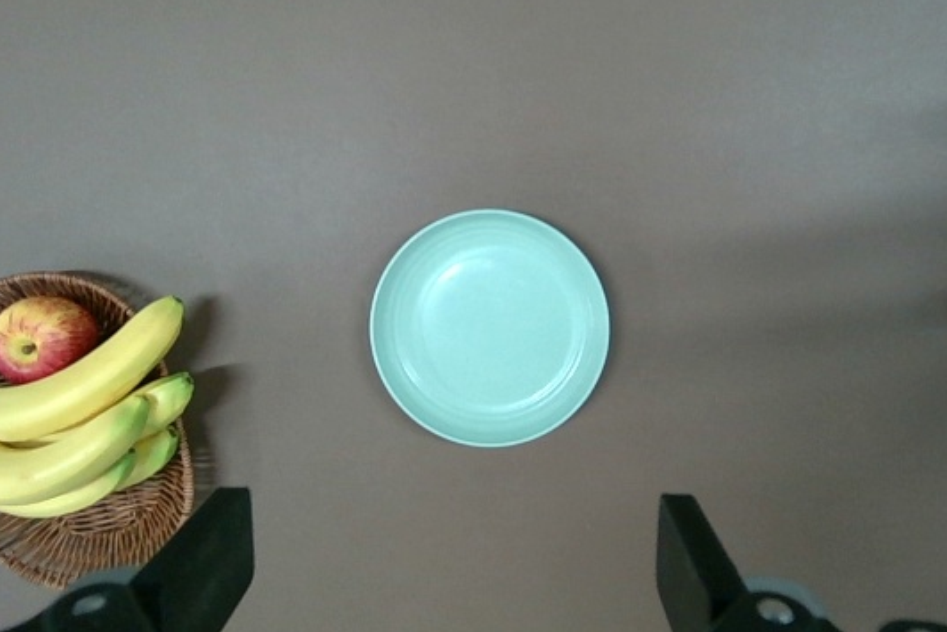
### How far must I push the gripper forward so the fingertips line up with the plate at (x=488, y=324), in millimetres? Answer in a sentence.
The plate is 425mm ahead.

